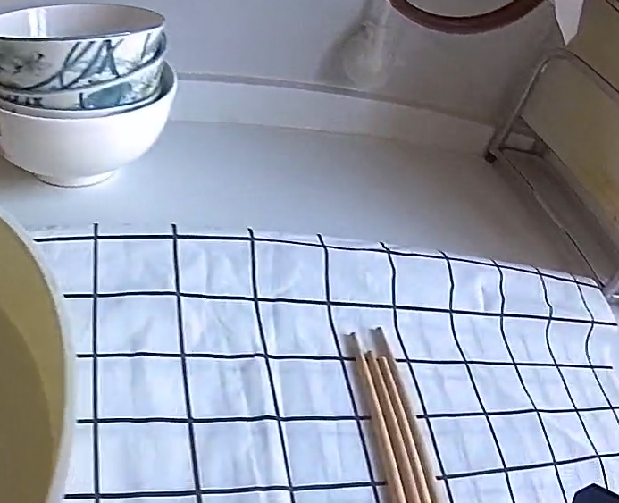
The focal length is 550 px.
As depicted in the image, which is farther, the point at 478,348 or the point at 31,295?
the point at 478,348

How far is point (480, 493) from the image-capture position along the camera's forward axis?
28.2 centimetres

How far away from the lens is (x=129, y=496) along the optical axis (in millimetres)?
216

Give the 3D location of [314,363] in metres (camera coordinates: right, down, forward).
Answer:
(0.003, 0.063, 0.307)

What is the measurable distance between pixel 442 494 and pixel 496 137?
1.420ft

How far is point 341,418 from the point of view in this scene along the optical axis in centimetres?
28.6

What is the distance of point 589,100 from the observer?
47.3 cm

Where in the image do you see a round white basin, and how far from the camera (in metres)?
(34, 293), 0.208 metres

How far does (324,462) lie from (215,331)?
0.094m

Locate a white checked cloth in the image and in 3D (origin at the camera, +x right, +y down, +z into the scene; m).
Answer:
[230, 419], at (-0.039, 0.084, 0.263)

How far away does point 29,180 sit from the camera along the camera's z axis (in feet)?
1.170

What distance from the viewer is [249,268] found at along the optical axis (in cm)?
33.0

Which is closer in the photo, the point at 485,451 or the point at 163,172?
the point at 485,451

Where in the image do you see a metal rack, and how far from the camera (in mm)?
(598,170), 476 mm

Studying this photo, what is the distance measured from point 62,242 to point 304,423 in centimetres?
17.3

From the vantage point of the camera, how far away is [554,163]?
0.611 metres

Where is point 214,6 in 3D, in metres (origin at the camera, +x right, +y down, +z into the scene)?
(-0.064, -0.203, 0.413)

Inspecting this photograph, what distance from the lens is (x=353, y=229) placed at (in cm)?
42.0

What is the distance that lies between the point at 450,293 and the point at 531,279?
8.3cm

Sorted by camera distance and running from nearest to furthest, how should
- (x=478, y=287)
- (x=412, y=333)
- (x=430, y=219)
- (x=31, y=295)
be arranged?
(x=31, y=295)
(x=412, y=333)
(x=478, y=287)
(x=430, y=219)
